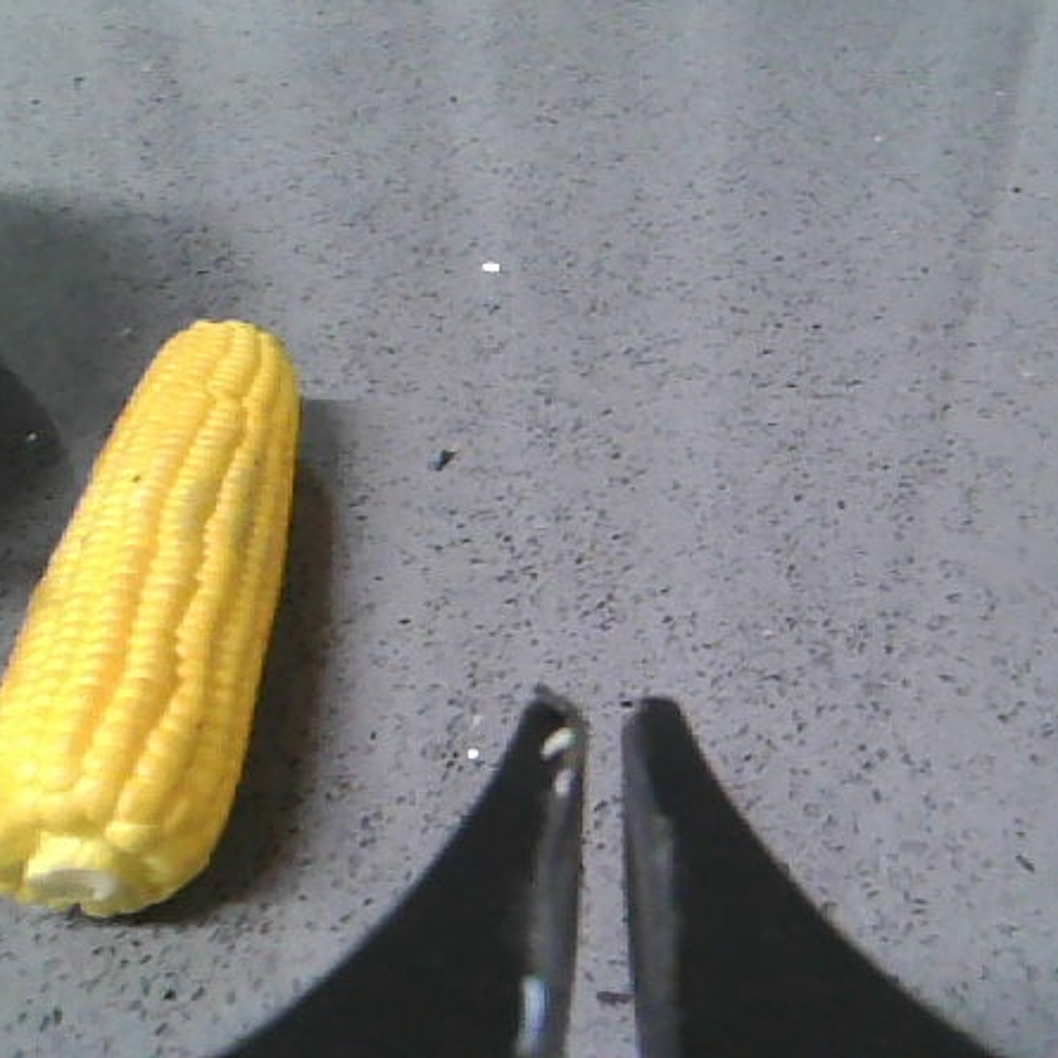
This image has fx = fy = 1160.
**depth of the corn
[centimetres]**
23.6 centimeters.

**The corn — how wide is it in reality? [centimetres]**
4.8 centimeters.

